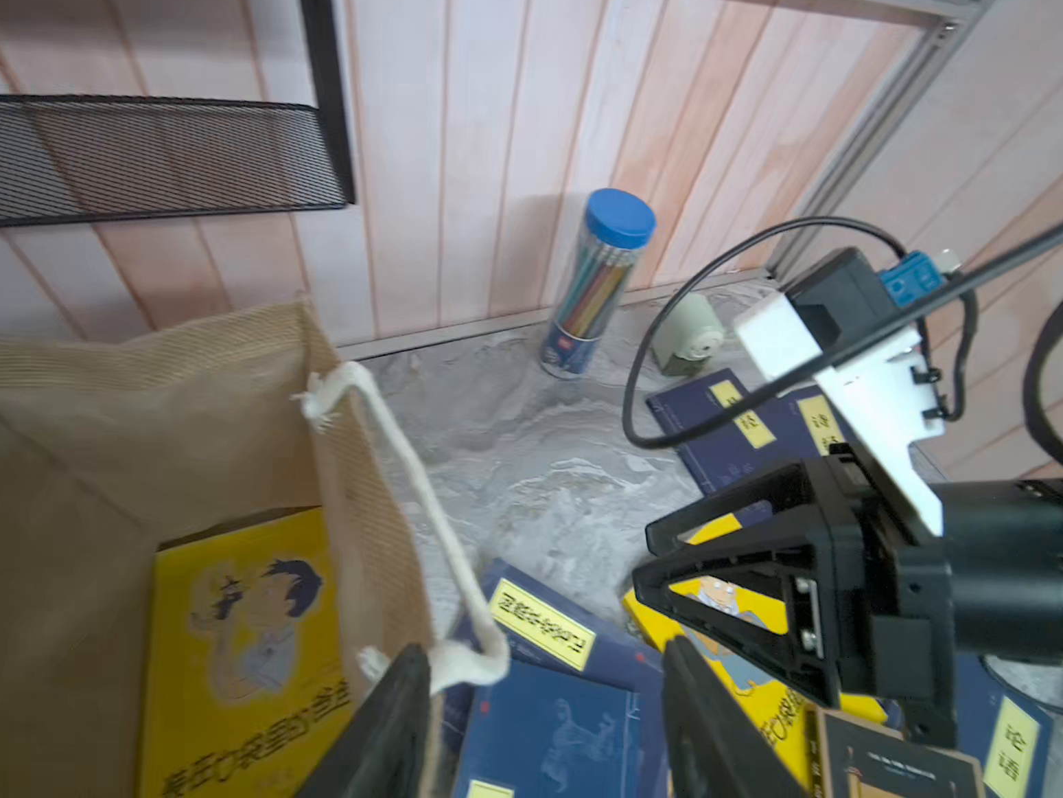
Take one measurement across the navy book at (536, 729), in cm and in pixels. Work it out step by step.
Real size ≈ 13.0 cm
Edges: (467, 729), (640, 729)
Size in the image = 640 − 467 = 173 px
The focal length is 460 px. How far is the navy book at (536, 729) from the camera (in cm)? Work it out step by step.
Depth = focal length × real size ÷ size in the image = 460 × 13.0 ÷ 173 = 34.6 cm
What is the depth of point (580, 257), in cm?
44.7
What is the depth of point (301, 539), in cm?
37.9
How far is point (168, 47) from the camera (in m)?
0.300
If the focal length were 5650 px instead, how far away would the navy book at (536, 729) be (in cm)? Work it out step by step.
Depth = focal length × real size ÷ size in the image = 5650 × 13.0 ÷ 173 = 424.6 cm
